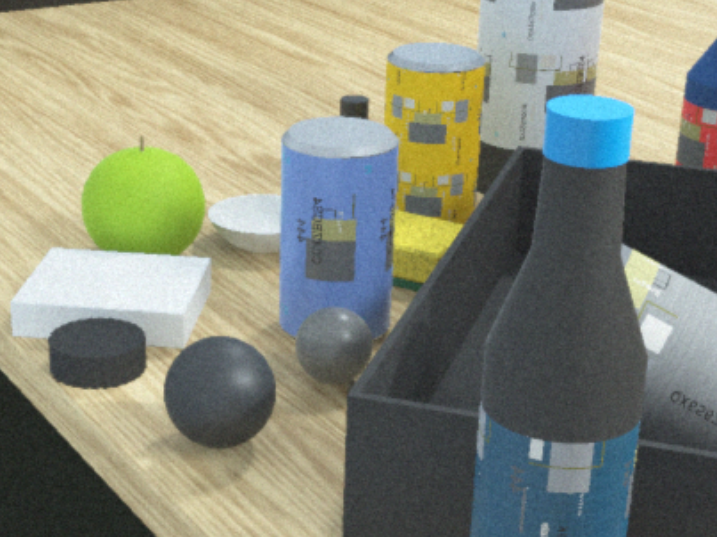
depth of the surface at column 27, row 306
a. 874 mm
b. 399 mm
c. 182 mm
a
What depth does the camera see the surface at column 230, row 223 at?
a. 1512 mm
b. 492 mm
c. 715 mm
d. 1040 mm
d
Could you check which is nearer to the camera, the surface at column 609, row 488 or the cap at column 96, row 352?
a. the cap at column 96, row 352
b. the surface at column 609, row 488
b
